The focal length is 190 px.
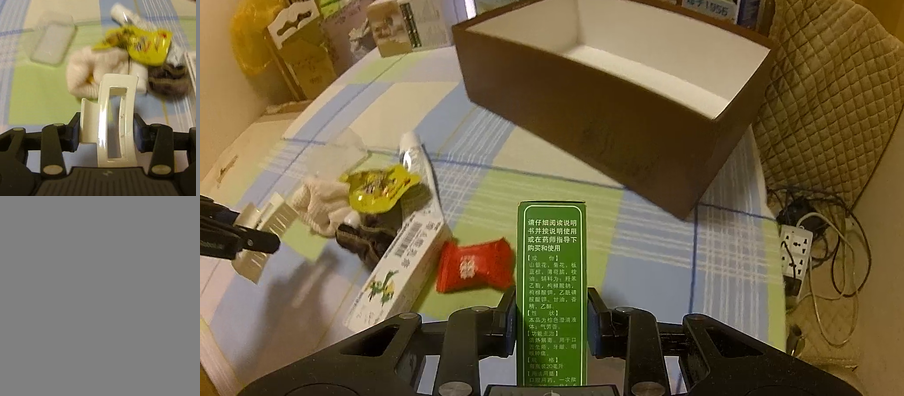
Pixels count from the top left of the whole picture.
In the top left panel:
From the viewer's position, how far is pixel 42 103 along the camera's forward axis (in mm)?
255

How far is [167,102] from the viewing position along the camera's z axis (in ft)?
0.802

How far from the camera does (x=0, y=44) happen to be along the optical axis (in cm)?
29.8

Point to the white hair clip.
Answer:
[113, 113]

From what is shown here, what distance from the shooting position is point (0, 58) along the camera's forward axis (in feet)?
0.941

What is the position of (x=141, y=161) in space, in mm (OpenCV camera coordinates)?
(52, 79, 215)

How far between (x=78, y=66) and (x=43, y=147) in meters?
0.143

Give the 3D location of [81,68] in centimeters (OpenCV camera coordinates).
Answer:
(-1.9, -3.4, 21.1)

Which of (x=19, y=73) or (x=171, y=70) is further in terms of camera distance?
(x=19, y=73)

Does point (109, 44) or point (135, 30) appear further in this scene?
point (135, 30)

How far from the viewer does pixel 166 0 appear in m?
0.315

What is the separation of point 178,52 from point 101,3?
170mm

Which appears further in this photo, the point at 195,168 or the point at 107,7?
the point at 107,7

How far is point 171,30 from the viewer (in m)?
0.289

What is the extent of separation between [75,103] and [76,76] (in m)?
0.052

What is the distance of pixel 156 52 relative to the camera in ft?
0.800

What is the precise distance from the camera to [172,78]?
21.3cm
